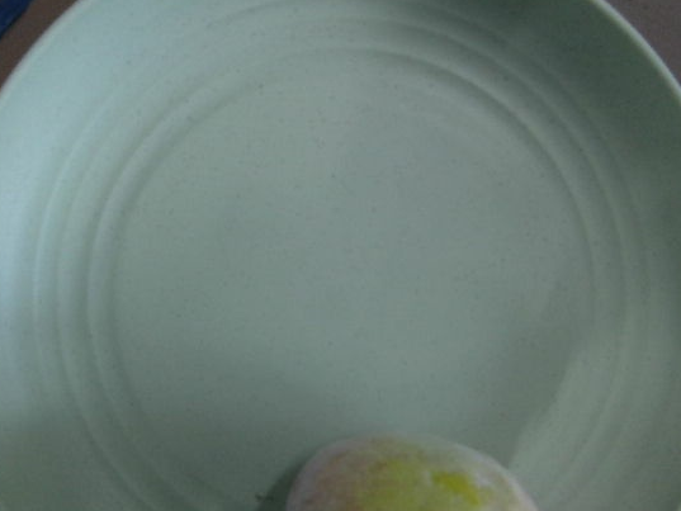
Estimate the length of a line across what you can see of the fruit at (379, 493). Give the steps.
True size ≈ 6.2 cm
Edges: (291, 493), (525, 493)
Size in the image = 525 − 291 = 234 px
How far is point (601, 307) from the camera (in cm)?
18.3
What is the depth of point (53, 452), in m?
0.176
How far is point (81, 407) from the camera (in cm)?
18.1
